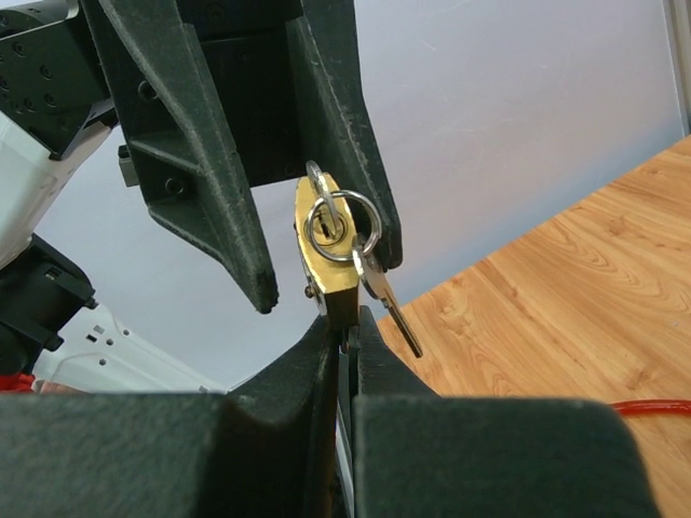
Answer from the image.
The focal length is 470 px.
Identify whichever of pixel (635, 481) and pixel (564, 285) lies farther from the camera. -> pixel (564, 285)
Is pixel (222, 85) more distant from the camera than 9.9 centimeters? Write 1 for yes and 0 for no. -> 1
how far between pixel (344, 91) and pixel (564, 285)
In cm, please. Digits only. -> 57.2
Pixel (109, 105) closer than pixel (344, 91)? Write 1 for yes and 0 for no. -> 0
